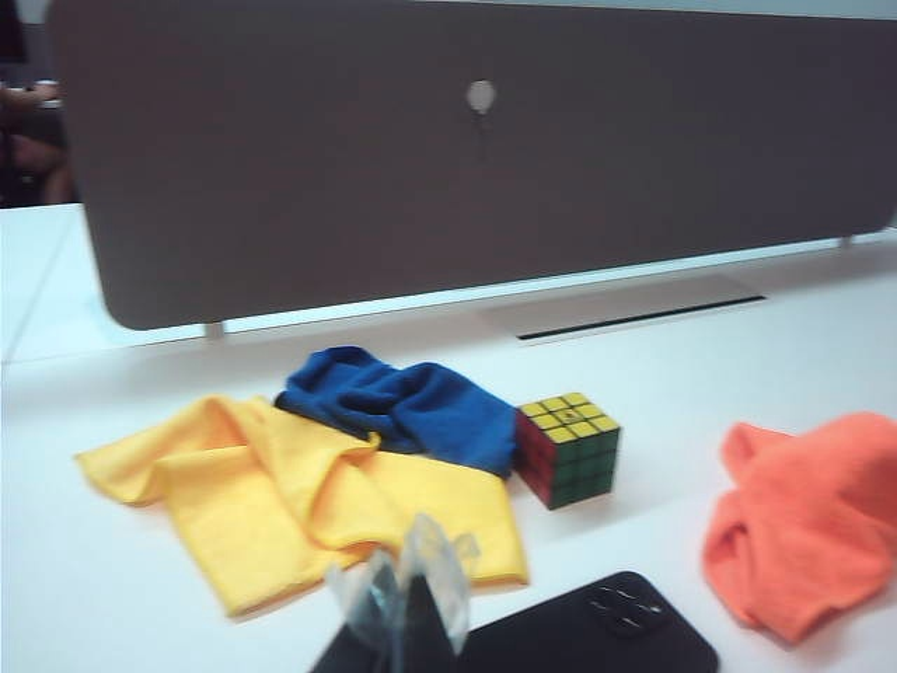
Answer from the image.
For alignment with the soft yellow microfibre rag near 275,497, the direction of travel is left.
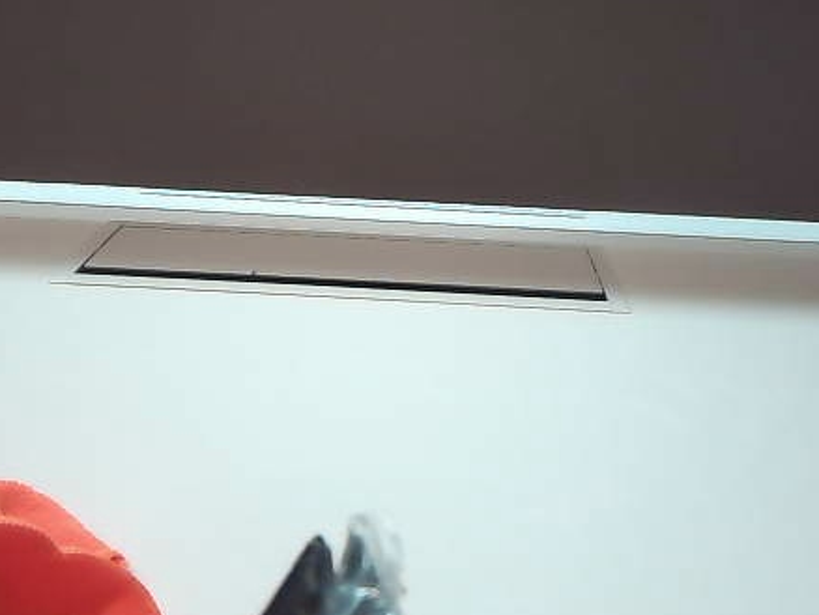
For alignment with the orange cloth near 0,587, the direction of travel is left.
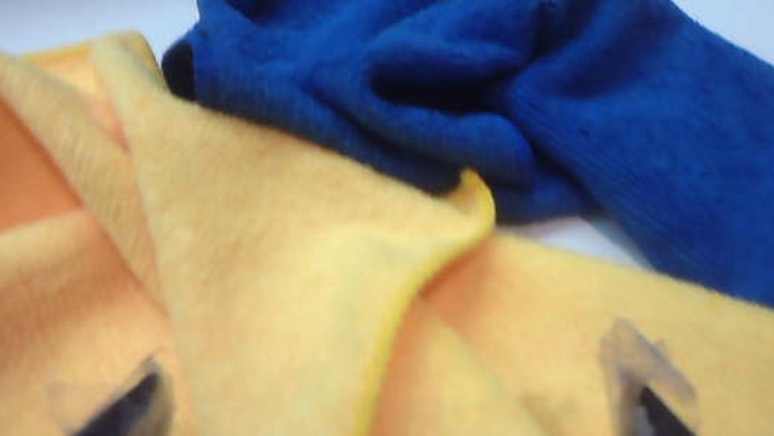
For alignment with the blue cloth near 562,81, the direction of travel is right.
